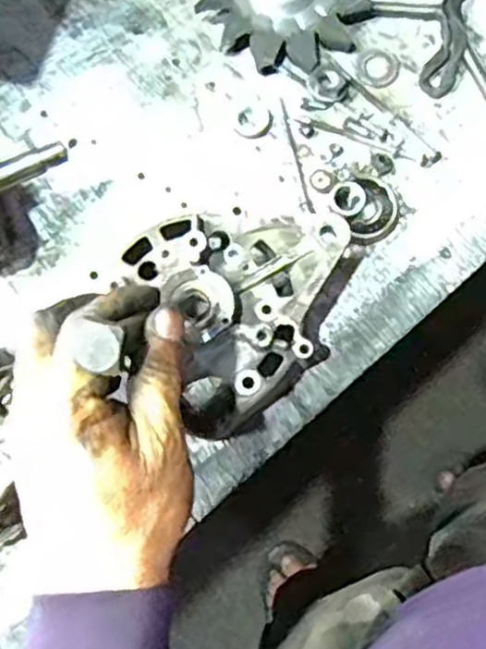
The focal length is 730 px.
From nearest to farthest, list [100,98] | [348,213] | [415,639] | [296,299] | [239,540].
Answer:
[415,639] → [296,299] → [348,213] → [100,98] → [239,540]

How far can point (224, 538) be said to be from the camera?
1271 mm

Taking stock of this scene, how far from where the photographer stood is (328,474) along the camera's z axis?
52.20 inches

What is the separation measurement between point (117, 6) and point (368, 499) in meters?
1.011

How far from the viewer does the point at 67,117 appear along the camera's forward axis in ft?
1.709

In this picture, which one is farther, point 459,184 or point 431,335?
point 431,335

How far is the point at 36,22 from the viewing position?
0.534 meters

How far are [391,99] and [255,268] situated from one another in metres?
0.183

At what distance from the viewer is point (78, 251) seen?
1.646 feet

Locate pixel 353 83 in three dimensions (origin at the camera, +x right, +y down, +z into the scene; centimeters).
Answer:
(8.0, -17.4, 50.9)

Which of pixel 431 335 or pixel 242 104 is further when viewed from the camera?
pixel 431 335

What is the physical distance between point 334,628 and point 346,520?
0.757 metres

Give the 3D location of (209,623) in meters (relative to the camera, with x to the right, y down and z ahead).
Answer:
(-0.052, 0.483, 1.224)

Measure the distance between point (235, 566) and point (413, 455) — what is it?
37.8 centimetres

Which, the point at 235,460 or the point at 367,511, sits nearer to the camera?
the point at 235,460

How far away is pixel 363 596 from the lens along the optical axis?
58.4 centimetres

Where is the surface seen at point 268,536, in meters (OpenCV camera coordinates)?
(0.046, 0.365, 1.286)

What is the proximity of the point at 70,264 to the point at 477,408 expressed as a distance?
106.0 cm

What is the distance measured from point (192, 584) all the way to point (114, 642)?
98.2 centimetres

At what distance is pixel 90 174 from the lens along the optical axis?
0.511m

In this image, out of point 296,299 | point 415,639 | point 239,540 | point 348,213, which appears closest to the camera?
point 415,639

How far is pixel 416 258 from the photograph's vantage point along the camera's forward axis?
48.8 cm

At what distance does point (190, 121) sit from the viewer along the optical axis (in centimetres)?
51.4
